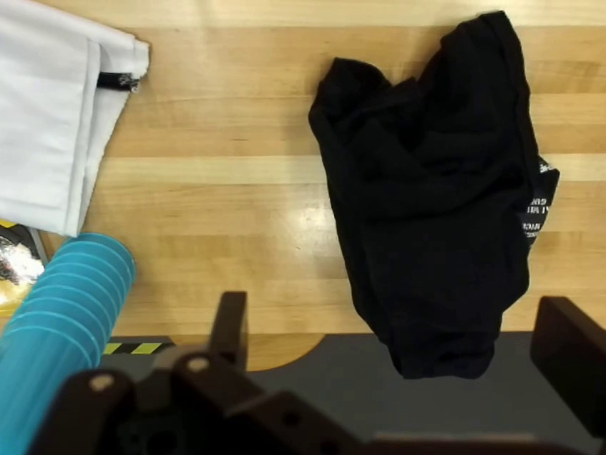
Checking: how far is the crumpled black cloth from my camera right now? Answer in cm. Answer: 35.7
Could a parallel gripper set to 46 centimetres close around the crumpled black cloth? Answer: Yes.
